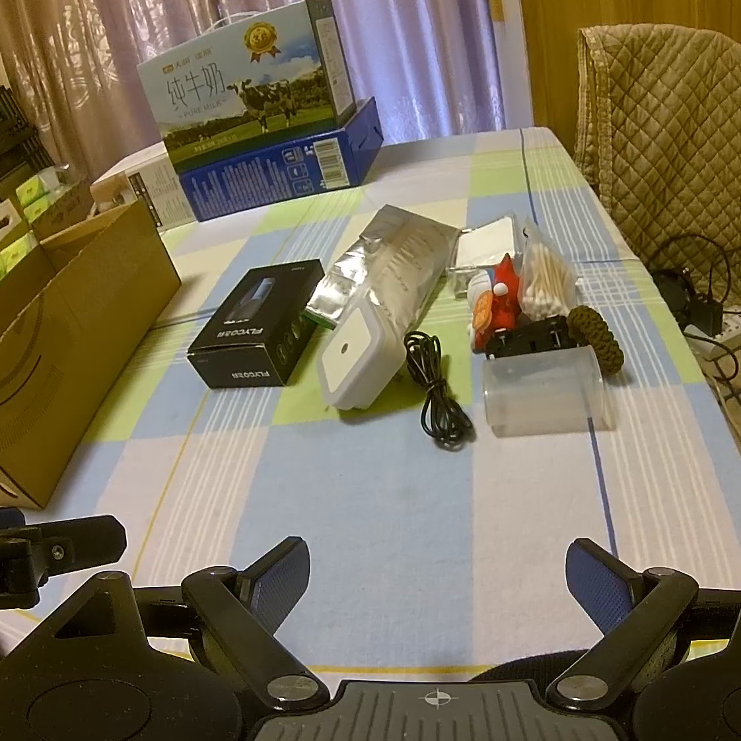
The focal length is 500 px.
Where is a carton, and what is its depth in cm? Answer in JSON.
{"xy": [253, 110], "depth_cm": 54.3}
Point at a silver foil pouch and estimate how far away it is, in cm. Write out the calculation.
Position in the image: (396, 266)
Edge pixels: (346, 250), (427, 299)
Size in the image = sqrt((427 - 346)^2 + (299 - 250)^2) = 95 px
Actual size: about 8.0 cm
Depth = focal length * actual size / size in the image = 500 * 8.0 / 95 = 42.1 cm
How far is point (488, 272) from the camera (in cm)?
35.7
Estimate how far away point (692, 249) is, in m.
0.780
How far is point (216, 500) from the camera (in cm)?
30.8
